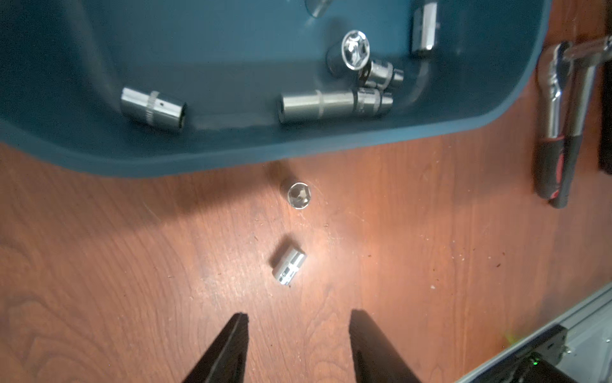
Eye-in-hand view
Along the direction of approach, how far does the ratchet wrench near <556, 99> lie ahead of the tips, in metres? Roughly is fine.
0.17 metres
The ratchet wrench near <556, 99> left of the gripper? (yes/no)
no
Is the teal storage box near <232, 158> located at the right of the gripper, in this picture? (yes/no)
no
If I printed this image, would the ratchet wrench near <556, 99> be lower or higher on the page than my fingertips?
higher
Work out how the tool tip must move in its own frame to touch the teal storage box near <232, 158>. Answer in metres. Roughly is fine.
0.03 metres to the left; 0.06 metres up; 0.01 metres forward
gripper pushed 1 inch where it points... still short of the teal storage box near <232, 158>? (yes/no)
no
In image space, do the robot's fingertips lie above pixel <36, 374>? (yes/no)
yes
